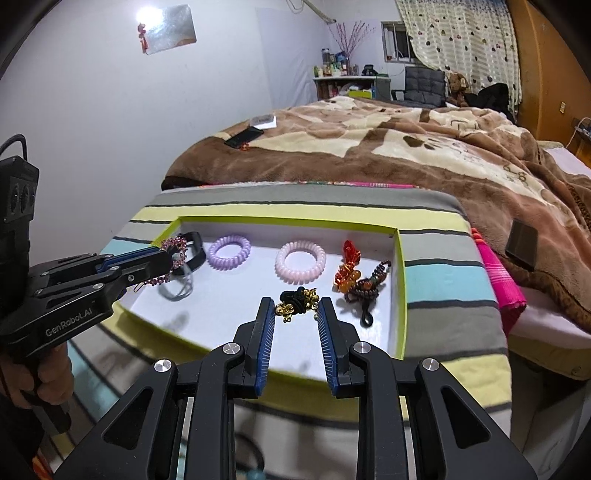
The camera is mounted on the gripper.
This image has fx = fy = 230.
[request] Please determine how far apart the surface at (444, 174) and the spot seen at (443, 273) are. Reply in plain English.
[reply] It's about 427 millimetres.
[request] How far are the surface at (116, 259) and the black-gold ornament seen at (297, 301) from each other? Reply in plain English.
[reply] Roughly 134 millimetres in a straight line.
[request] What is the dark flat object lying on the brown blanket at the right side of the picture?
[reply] It is a dark, rounded rectangular object that looks like a phone or a remote.
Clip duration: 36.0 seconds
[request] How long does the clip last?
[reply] The clip lasts 36.0 seconds.
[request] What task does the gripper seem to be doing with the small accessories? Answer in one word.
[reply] Sorting
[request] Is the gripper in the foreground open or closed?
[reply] The gripper is open, with a gap between its two fingers.
[request] What's the depth of the black-gold ornament seen at (297, 301) in this frame? Reply in plain English.
[reply] That's 124 millimetres.
